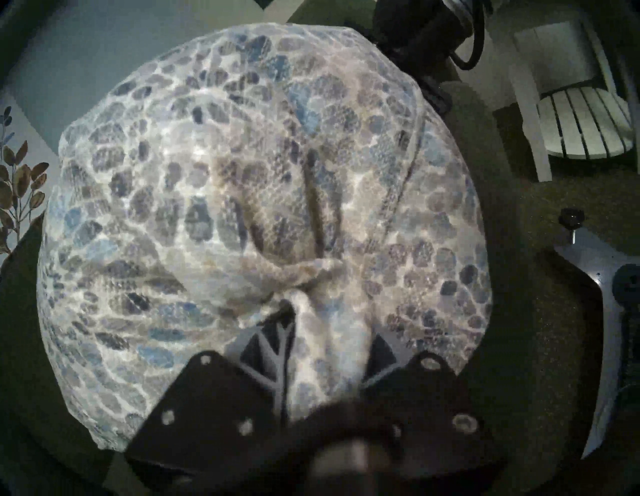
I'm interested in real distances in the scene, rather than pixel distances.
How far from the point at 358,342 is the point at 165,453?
68mm

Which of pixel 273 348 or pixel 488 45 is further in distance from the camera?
pixel 488 45

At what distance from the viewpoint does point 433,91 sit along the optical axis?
21.4cm

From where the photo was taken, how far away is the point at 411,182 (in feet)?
0.42

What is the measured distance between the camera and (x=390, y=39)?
0.613 ft

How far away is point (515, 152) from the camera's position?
874 mm

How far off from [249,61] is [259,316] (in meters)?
0.13

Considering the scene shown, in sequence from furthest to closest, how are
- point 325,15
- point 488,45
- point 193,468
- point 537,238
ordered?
point 488,45, point 537,238, point 325,15, point 193,468

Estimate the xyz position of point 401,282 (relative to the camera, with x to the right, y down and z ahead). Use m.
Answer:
(0.041, 0.017, 0.119)

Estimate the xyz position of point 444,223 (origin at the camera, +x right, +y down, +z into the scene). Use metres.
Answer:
(0.067, -0.013, 0.126)

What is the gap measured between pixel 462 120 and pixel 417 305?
1.049ft

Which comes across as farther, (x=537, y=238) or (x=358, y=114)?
(x=537, y=238)

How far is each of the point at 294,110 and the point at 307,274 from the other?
3.24 inches

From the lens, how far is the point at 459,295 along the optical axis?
120 mm

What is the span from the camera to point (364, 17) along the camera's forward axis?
32.8 centimetres

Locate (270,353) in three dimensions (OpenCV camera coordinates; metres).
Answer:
(-0.018, 0.039, 0.088)

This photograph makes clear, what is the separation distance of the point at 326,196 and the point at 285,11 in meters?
1.58

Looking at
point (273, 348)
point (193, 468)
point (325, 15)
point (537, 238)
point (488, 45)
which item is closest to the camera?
point (193, 468)

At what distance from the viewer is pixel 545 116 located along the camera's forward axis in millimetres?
716

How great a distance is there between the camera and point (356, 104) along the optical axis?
0.414 feet

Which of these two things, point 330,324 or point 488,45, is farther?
point 488,45

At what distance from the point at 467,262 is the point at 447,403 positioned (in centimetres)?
8.3

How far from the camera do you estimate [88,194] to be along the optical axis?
10.2 cm
